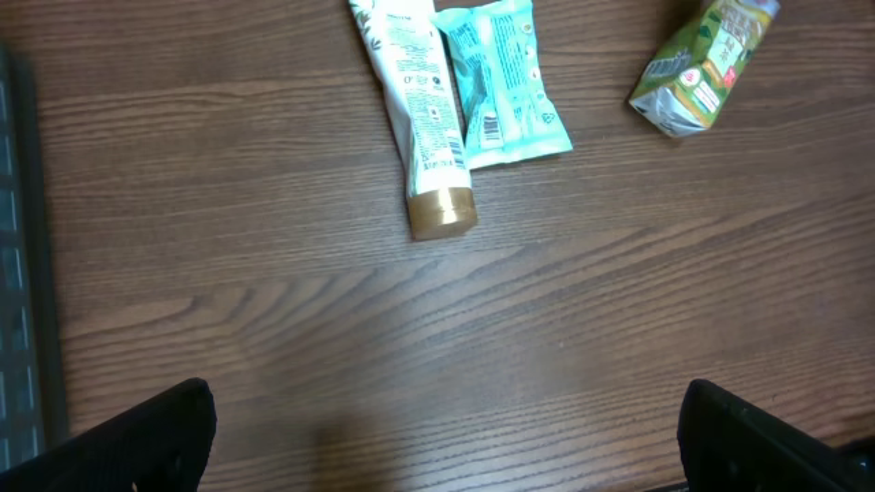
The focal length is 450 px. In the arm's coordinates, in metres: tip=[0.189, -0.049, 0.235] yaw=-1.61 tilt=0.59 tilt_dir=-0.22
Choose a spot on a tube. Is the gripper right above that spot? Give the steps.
Tube: at (399, 33)
Going straight down, the gripper lands at: (398, 329)
Error right in the picture ≈ -0.006 m
Error up in the picture ≈ 0.219 m
Picture right, in the arm's axes = (cos(yaw), sin(yaw)) = (cos(-1.61), sin(-1.61)) = (-0.039, -0.999)
Picture up, in the arm's axes = (-sin(yaw), cos(yaw)) = (0.999, -0.039)
Move = error right × picture right + error up × picture up = -0.006 × (-0.039, -0.999) + 0.219 × (0.999, -0.039) = (0.219, -0.003) m
Target = tip + move = (0.189, -0.049) + (0.219, -0.003) = (0.408, -0.052) m
Distance to move = √(0.219² + (-0.003)²) = 0.219 m
Lined up (within 0.02 m)? 0.219 ≥ 0.02, so no
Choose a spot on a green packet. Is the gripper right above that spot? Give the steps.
Green packet: at (693, 70)
Going straight down, the gripper lands at: (398, 329)
Error right in the picture ≈ 0.211 m
Error up in the picture ≈ 0.193 m
Picture right, in the arm's axes = (cos(yaw), sin(yaw)) = (cos(-1.61), sin(-1.61)) = (-0.039, -0.999)
Picture up, in the arm's axes = (-sin(yaw), cos(yaw)) = (0.999, -0.039)
Move = error right × picture right + error up × picture up = 0.211 × (-0.039, -0.999) + 0.193 × (0.999, -0.039) = (0.185, -0.218) m
Target = tip + move = (0.189, -0.049) + (0.185, -0.218) = (0.374, -0.267) m
Distance to move = √(0.185² + (-0.218)²) = 0.286 m
Lined up (within 0.02 m)? 0.286 ≥ 0.02, so no
